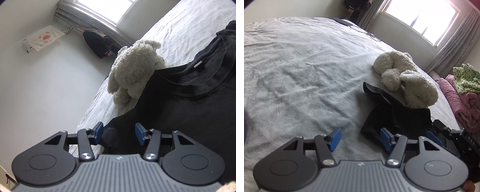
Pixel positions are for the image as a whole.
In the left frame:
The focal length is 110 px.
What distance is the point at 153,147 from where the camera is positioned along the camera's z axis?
0.068 m

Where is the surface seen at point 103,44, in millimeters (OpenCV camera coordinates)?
(-324, -1119, 2095)

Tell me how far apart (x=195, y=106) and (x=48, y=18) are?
3.238 metres

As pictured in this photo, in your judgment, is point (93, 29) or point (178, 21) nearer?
point (178, 21)

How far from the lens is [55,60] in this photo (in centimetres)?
172.8

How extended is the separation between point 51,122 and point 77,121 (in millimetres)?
417

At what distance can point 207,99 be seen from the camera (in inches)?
4.21

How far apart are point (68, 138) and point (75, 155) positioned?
49.9 centimetres

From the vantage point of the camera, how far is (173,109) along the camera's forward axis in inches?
6.20

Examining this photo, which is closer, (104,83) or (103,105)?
(103,105)

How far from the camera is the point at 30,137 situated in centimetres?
111.5

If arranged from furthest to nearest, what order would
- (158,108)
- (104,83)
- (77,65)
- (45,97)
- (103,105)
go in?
(77,65) > (45,97) > (104,83) > (103,105) > (158,108)

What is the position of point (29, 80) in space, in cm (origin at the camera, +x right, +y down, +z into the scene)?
(-148.0, -29.6, 135.8)

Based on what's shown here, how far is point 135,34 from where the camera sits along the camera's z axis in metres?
2.042

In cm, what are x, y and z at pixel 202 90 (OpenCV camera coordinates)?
(11.7, -1.0, 12.0)

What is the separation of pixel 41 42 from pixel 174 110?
236.6 centimetres

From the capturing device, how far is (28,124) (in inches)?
45.73

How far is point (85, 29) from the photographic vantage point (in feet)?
6.953

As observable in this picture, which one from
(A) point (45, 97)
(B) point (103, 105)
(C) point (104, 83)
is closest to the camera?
(B) point (103, 105)

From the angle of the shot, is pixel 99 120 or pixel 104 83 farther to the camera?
pixel 104 83

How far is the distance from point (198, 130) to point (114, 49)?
250.4 centimetres

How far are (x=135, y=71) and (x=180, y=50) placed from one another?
14.5 centimetres

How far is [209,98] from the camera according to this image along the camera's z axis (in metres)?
0.105
